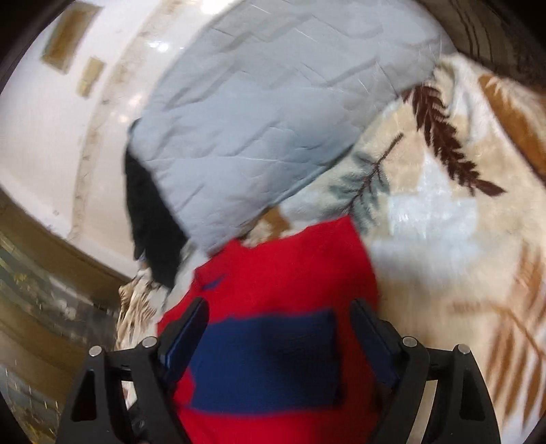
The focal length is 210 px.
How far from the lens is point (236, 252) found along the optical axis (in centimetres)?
26.9

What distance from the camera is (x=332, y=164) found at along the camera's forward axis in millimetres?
224

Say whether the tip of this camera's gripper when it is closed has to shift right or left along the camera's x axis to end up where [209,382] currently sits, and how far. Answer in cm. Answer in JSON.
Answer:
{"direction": "left", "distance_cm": 7.6}

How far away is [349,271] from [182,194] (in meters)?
0.256

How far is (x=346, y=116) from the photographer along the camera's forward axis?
19.2 centimetres

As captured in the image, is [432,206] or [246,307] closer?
[432,206]

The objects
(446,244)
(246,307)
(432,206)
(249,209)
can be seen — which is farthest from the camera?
(249,209)

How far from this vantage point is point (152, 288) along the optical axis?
52.9 centimetres

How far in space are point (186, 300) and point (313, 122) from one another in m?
0.333

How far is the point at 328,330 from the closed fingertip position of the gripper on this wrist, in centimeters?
4.7

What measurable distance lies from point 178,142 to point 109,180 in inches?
29.97

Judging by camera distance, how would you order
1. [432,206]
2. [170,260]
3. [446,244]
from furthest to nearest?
[170,260] > [432,206] > [446,244]

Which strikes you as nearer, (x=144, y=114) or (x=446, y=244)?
(x=446, y=244)

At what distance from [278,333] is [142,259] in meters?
0.697

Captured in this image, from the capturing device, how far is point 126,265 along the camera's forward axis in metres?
1.160

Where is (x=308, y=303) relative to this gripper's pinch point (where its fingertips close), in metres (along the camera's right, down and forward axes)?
(0.024, 0.014, 0.034)

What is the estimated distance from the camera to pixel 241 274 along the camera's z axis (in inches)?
9.79

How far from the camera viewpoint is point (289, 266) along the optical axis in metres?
0.197

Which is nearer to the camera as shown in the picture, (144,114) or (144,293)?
(144,114)

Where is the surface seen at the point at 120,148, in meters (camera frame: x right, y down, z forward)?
(-0.625, -0.367, 0.606)

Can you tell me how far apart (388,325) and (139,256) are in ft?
3.205

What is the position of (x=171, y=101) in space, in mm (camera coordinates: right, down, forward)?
(-179, -235, 265)

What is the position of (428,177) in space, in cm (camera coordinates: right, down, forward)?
(13.5, -5.6, 14.4)

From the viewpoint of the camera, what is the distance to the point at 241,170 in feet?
0.796

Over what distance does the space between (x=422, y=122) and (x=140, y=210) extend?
604 millimetres

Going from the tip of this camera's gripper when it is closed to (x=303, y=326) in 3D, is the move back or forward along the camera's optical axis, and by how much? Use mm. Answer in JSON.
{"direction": "forward", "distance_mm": 24}

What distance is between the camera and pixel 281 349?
0.154m
